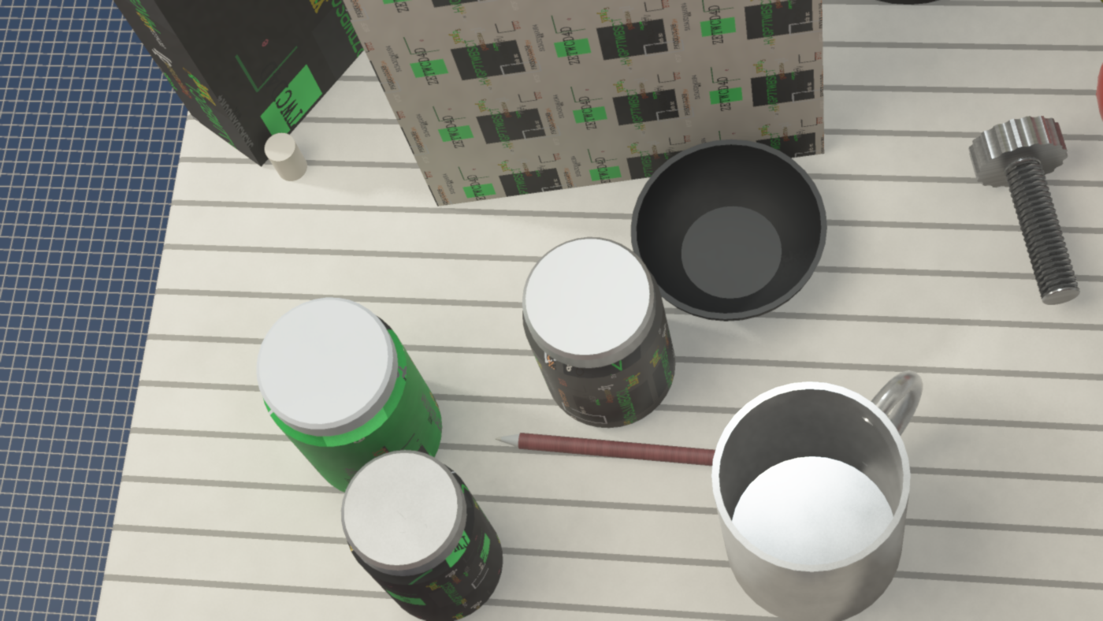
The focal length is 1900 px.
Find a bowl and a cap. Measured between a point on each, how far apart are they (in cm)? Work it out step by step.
Bowl: at (729, 229), depth ≈ 102.0 cm
Cap: at (286, 157), depth ≈ 104.8 cm
Gap across the image ≈ 24.5 cm
Depth gap = 104.8 - 102.0 = 2.8 cm
Total distance = sqrt(gap across the image^2 + depth gap^2) = sqrt(24.5^2 + 2.8^2) = 24.7 cm
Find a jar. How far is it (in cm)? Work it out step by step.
Pixel: (344, 388)
Edges: (292, 308), (381, 454)
Size in pixels = sqrt((381 - 292)^2 + (454 - 308)^2) = 171 px
True size ≈ 8.3 cm
Distance = focal length * true size / size in pixels = 1900 * 8.3 / 171 = 92.2 cm
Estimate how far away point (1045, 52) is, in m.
1.037
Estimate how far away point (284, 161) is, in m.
1.049
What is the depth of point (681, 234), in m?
1.021
